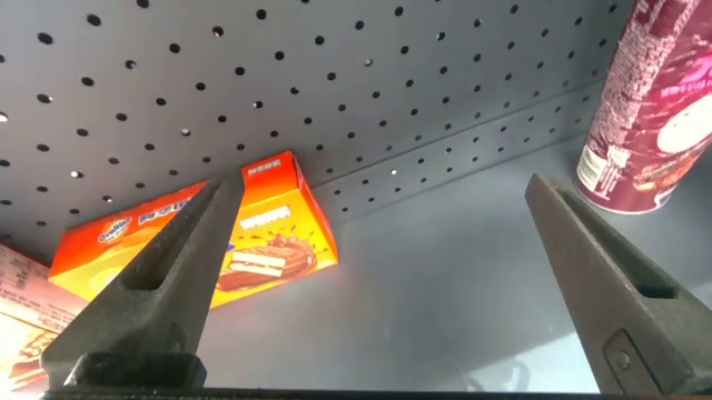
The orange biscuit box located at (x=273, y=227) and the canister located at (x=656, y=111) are 0.249 meters apart.
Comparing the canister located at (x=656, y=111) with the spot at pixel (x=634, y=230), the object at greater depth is the spot at pixel (x=634, y=230).
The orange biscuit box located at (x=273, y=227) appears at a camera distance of 0.251 meters.
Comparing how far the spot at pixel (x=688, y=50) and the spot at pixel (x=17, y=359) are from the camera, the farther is the spot at pixel (x=17, y=359).
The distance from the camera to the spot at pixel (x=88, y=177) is 0.231 meters.
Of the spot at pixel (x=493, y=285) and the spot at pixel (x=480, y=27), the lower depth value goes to the spot at pixel (x=480, y=27).
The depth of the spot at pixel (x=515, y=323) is 0.252 meters.
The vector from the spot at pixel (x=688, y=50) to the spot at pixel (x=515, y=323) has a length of 0.185 meters.
